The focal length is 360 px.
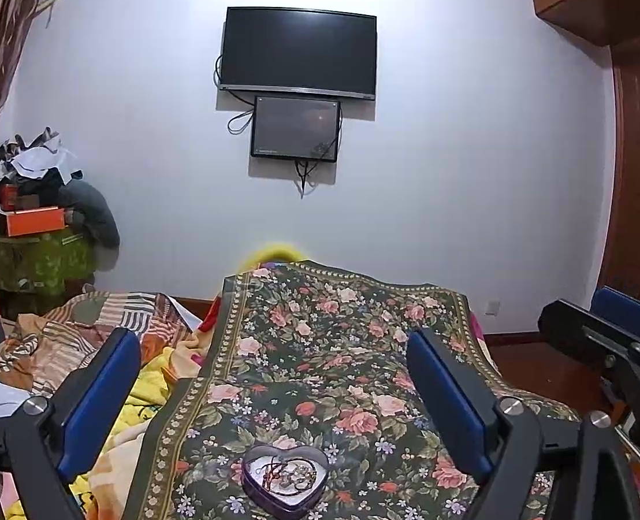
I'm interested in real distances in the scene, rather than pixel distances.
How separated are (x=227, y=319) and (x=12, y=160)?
4.394 feet

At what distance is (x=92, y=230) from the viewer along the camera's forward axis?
150.3 centimetres

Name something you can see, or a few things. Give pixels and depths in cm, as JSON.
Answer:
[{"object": "wall TV", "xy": [299, 54], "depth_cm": 144.4}, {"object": "purple heart-shaped tin", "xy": [285, 482], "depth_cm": 34.6}, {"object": "dark floral cloth", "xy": [330, 355], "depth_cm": 77.7}]

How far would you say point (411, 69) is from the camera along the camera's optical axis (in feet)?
5.11

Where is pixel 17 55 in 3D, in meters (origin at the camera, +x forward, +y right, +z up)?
(1.228, -1.724, 1.178)

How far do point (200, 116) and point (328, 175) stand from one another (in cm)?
68.7

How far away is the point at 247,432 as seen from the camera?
440mm

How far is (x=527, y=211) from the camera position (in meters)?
1.79

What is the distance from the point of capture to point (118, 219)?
1.63 metres

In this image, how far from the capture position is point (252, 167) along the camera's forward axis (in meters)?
1.63

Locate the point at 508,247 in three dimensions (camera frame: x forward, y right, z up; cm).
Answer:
(183.9, 108.6, 5.7)

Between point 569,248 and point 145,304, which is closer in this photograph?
point 145,304

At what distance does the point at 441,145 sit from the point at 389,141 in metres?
0.28

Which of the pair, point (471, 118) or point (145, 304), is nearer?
point (145, 304)

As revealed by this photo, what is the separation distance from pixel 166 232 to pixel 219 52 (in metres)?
0.95

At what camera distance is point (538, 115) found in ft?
5.43

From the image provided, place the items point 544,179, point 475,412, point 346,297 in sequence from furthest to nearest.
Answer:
point 544,179
point 346,297
point 475,412

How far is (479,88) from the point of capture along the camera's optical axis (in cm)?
160.0
